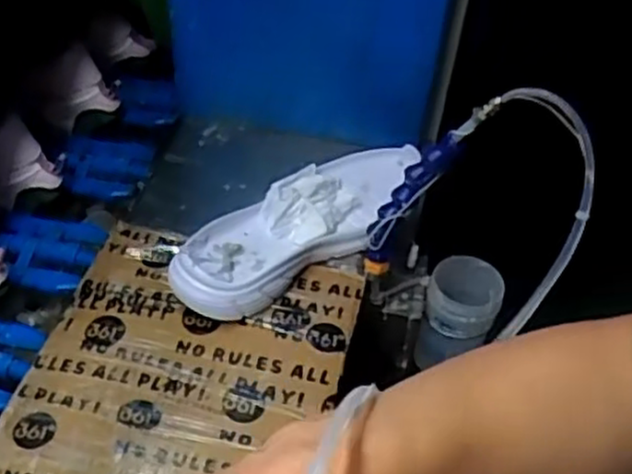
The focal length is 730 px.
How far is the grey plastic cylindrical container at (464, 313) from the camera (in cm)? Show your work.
Edges: (451, 256), (429, 368)
Actual size ≈ 11.8 cm
Size in the image = √((451 − 429)² + (368 − 256)²) = 114 px
Distance = focal length × actual size / size in the image = 730 × 11.8 / 114 = 75.6 cm
